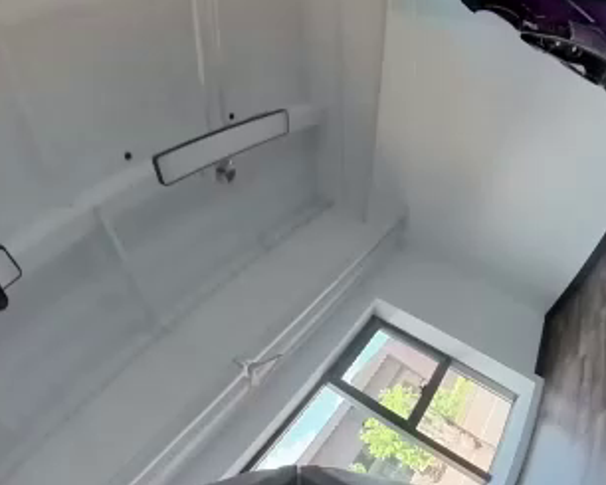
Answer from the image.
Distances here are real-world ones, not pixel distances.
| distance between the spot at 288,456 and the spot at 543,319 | 2.9 m |
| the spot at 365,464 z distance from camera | 1.8 m |
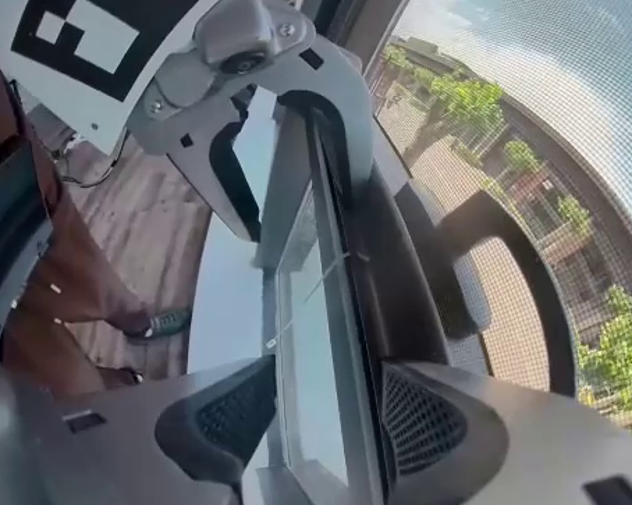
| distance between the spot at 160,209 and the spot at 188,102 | 1.4 m |
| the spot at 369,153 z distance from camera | 0.1 m |
